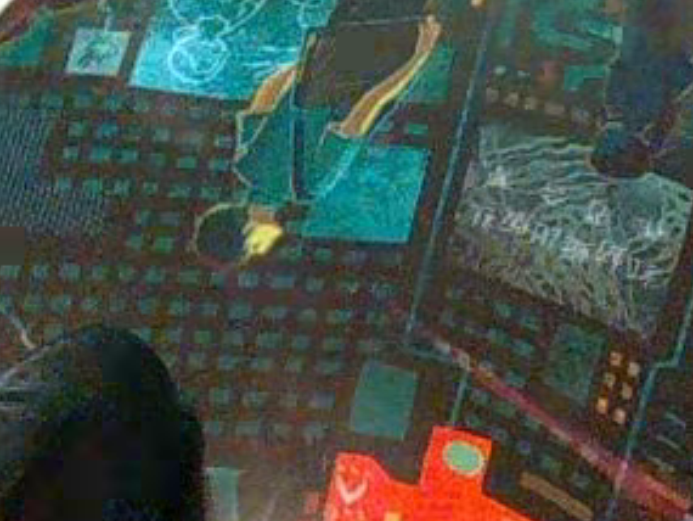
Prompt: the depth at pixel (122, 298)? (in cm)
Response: 10.8

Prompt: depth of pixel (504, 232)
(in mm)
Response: 108

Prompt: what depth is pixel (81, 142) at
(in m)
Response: 0.120

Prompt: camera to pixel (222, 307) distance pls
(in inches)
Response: 4.2

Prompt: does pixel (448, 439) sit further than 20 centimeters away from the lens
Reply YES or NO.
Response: NO

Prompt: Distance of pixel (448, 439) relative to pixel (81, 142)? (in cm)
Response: 5.7

